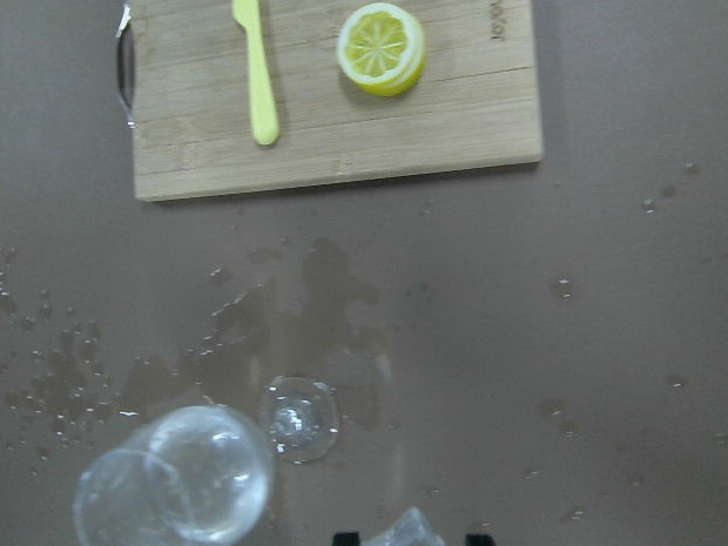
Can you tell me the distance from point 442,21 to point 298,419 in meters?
0.321

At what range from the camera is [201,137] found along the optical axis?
1.453 ft

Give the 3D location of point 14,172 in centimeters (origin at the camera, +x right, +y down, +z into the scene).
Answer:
(-33.0, -9.6, 51.3)

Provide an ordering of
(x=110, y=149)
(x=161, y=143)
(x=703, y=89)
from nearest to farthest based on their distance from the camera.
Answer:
(x=703, y=89) < (x=161, y=143) < (x=110, y=149)

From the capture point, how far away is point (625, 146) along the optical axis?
376 mm

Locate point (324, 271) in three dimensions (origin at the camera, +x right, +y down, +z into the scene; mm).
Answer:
(-31, -1, 430)

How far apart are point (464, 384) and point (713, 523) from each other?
183 mm

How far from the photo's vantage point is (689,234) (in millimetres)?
365

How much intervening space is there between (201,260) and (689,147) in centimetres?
37.7

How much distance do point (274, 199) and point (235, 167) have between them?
3.9 cm

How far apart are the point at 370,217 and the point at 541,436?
0.203m

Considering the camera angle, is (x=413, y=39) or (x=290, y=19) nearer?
(x=413, y=39)

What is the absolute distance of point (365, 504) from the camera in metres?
0.415

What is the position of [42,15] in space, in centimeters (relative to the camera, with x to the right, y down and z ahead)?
(-30.3, -24.3, 51.1)

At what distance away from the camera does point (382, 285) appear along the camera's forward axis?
41.7 cm

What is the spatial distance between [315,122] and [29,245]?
0.301m

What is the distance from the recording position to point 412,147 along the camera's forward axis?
398 mm

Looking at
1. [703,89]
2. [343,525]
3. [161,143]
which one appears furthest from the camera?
[161,143]

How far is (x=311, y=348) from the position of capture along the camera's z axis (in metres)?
0.431

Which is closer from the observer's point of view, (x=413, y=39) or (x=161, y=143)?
(x=413, y=39)

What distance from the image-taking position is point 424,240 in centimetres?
41.0

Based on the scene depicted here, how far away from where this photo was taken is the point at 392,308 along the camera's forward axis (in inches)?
16.33
